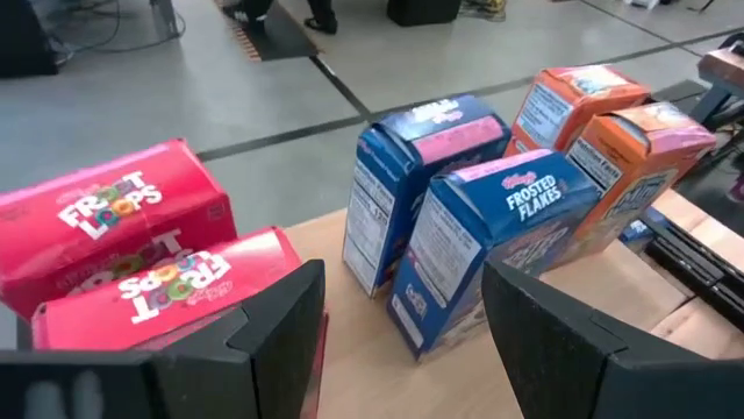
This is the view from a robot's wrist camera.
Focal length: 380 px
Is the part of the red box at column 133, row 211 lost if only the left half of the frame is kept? No.
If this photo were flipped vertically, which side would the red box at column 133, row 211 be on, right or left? Left.
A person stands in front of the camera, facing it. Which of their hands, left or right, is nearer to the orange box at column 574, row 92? Left.
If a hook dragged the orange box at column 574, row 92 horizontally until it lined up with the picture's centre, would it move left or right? Left.
